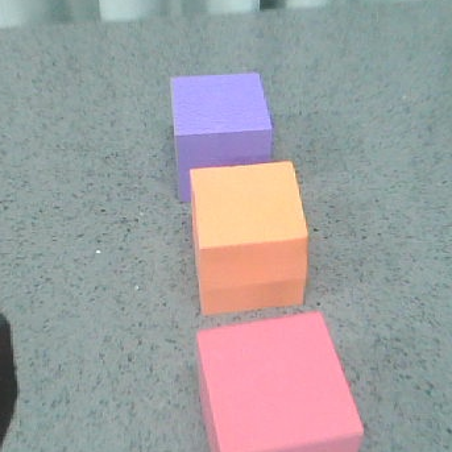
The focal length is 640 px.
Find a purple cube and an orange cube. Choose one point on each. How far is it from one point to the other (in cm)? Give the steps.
Purple cube: pixel (220, 111), depth ≈ 41.0 cm
Orange cube: pixel (249, 226), depth ≈ 33.9 cm
Offset in the image plane ≈ 7.1 cm
Depth offset = 41.0 - 33.9 = 7.1 cm
Straight-line distance = √(offset in the image plane² + depth offset²) = √(7.1² + 7.1²) = 10.0 cm
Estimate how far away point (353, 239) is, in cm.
41.7
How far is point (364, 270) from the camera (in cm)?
39.9
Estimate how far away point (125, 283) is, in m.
0.388
